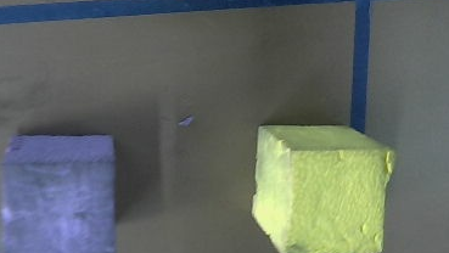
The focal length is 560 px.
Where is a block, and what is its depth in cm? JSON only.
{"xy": [323, 175], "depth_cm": 29.7}
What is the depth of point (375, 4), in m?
0.344
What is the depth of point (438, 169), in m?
0.378
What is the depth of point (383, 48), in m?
0.351
